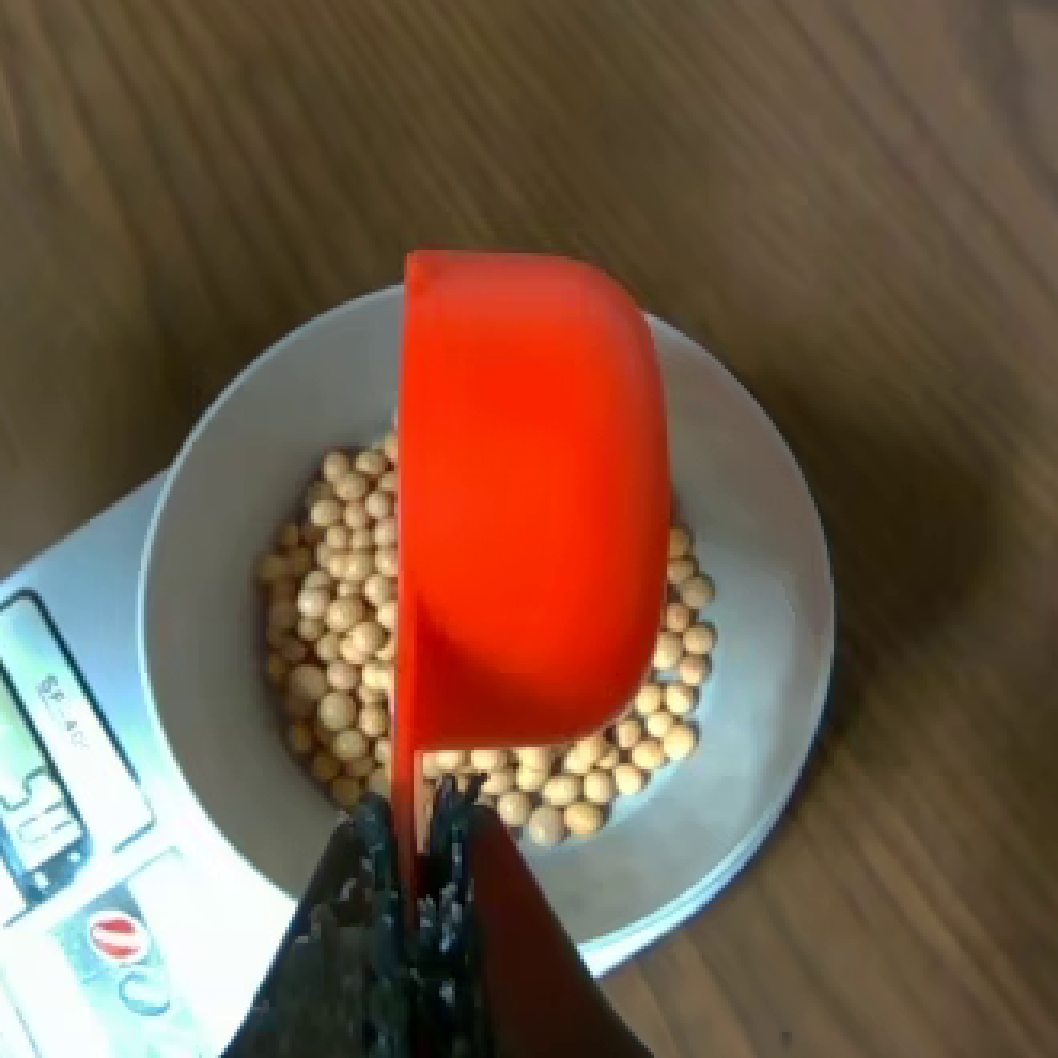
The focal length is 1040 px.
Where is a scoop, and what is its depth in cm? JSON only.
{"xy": [530, 389], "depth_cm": 9.5}
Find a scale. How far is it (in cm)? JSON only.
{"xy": [117, 918], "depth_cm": 24.2}
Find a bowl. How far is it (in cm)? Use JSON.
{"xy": [629, 880], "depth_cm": 18.0}
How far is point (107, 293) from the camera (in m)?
0.300
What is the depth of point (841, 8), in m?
0.285
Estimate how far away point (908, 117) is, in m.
0.275
